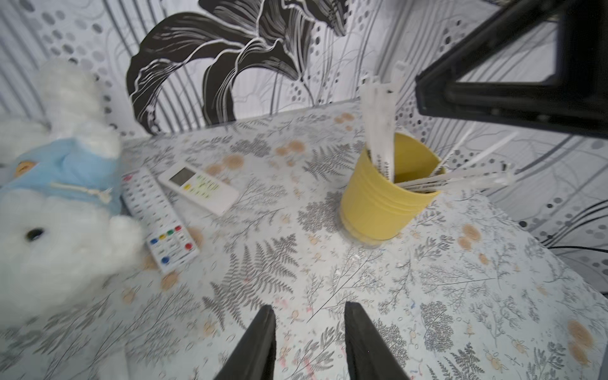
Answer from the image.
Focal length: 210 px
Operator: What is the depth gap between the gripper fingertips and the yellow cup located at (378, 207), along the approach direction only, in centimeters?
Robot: 18.5
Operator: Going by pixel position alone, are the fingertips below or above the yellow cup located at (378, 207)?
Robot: Below.
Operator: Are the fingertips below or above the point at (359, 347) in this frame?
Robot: Above.
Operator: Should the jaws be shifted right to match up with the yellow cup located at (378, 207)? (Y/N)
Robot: Y.
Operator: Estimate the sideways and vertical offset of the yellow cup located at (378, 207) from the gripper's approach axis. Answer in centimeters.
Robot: 9.5 right, then 6.1 down
